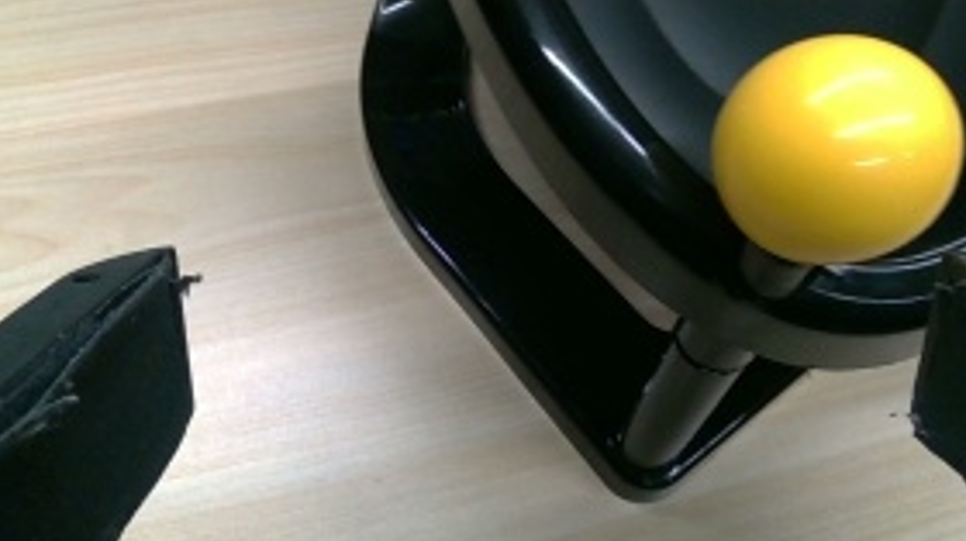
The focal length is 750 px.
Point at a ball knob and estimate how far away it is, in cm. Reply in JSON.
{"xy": [836, 149], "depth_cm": 9.3}
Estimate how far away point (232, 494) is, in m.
0.204
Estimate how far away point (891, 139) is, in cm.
9.2
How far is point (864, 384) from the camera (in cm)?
22.9
